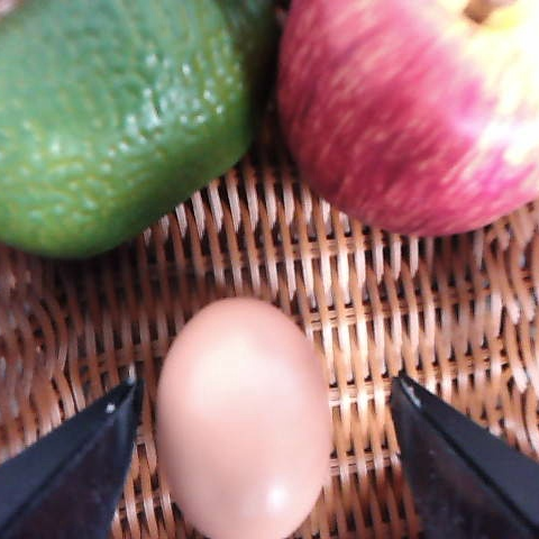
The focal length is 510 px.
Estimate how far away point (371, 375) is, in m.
0.152
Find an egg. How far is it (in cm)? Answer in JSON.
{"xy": [246, 426], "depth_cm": 11.3}
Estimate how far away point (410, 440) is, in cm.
11.0
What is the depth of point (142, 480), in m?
0.148
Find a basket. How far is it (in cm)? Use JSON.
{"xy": [498, 314], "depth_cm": 15.2}
